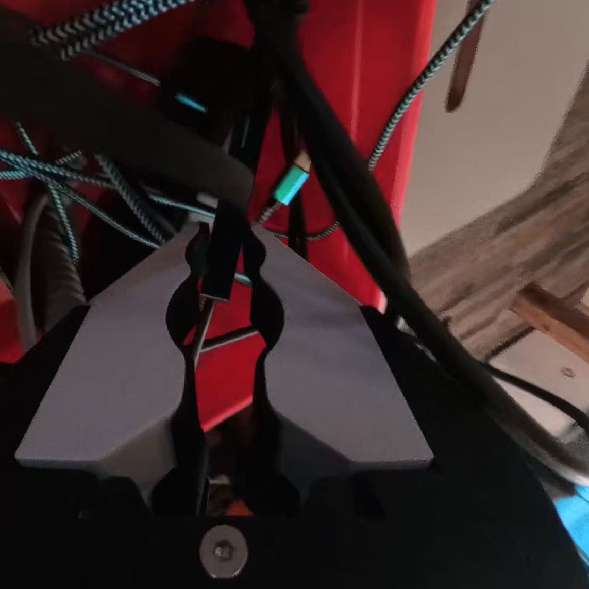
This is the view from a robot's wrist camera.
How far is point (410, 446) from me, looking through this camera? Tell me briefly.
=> The picture puts point (410, 446) at a depth of 7.2 cm.
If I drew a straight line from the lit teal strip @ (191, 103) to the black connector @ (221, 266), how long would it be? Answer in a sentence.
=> The distance from the lit teal strip @ (191, 103) to the black connector @ (221, 266) is 7.0 cm.
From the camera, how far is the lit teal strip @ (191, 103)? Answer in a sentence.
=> The lit teal strip @ (191, 103) appears at a camera distance of 14.8 cm.
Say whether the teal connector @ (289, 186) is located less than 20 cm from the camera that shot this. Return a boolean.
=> true
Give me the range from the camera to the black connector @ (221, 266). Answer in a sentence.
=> The black connector @ (221, 266) appears at a camera distance of 12.5 cm.
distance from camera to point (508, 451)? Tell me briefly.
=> Point (508, 451) appears at a camera distance of 7.4 cm.
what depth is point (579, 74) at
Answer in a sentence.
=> The estimated depth of point (579, 74) from the camera is 41.2 cm.
